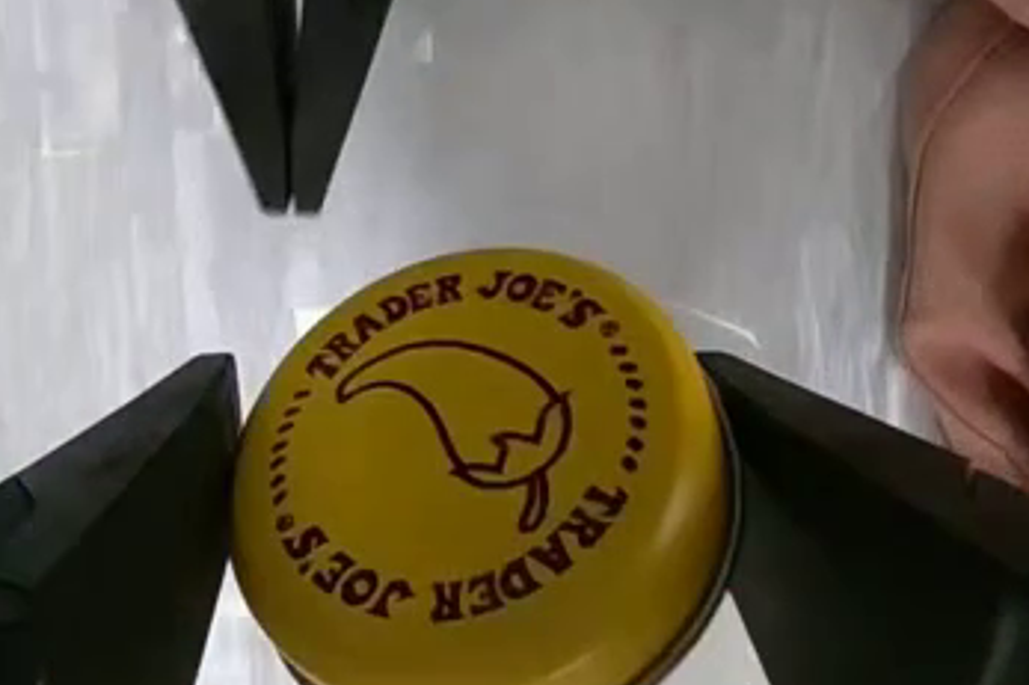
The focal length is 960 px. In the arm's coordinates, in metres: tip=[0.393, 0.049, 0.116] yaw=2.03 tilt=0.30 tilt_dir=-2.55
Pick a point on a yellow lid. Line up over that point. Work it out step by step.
Yellow lid: at (484, 475)
Going straight down, the gripper lands at: (479, 391)
Error right in the image ≈ -0.001 m
Error up in the image ≈ -0.002 m
Image right, in the arm's axes = (cos(yaw), sin(yaw)) = (cos(2.03), sin(2.03)) = (-0.443, 0.896)
Image up, in the arm's axes = (-sin(yaw), cos(yaw)) = (-0.896, -0.443)
Move = error right * image right + error up * image up = -0.001 * (-0.443, 0.896) + (-0.002) * (-0.896, -0.443) = (0.002, 0.000) m
New position = tip + move = (0.393, 0.049) + (0.002, 0.000) = (0.395, 0.049) m
Distance to move = sqrt(0.002^2 + 0.000^2) = 0.002 m
Lined up to begin with (within 0.02 m)? 0.002 < 0.02, so yes
